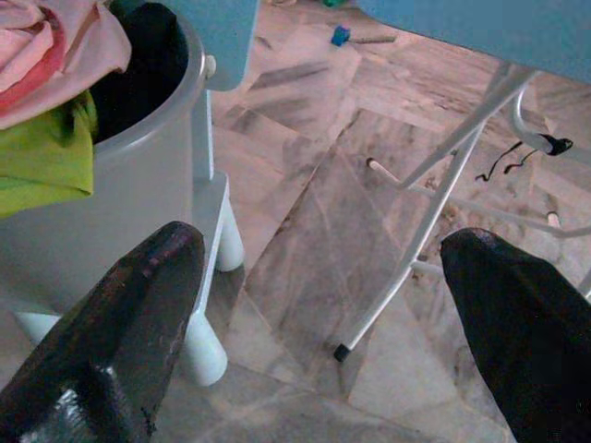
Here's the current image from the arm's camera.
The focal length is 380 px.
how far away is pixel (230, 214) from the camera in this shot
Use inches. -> 29.1 in.
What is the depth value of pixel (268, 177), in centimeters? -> 99.7 cm.
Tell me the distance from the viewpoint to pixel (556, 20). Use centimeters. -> 14.7 cm.
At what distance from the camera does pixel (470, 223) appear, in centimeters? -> 98.7 cm.
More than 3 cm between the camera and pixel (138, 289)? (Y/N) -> Y.
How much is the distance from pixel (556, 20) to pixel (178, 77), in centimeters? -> 28.5 cm.
